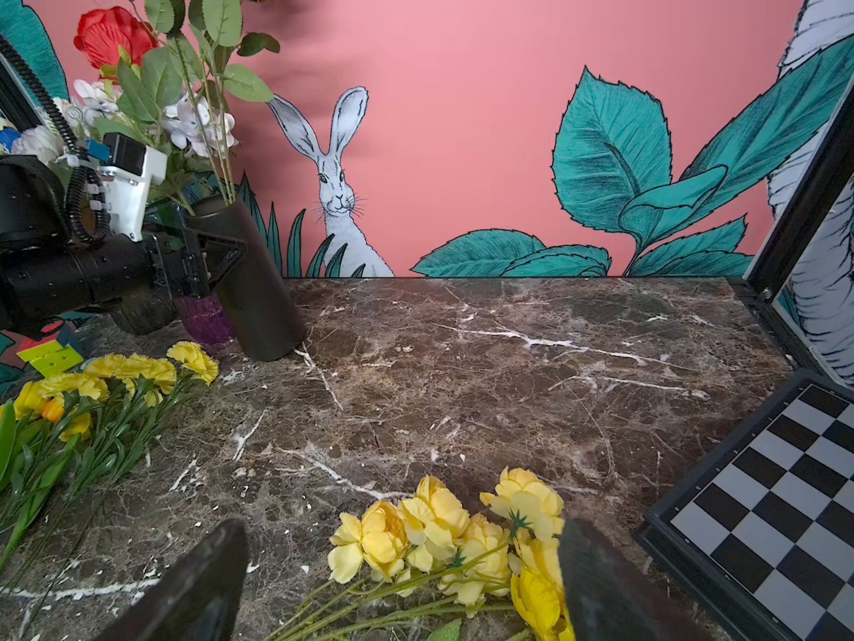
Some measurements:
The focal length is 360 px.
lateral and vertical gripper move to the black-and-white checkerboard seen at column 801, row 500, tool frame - right: 31.7 centimetres and down: 15.1 centimetres
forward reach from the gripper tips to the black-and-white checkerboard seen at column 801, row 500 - 13.7 centimetres
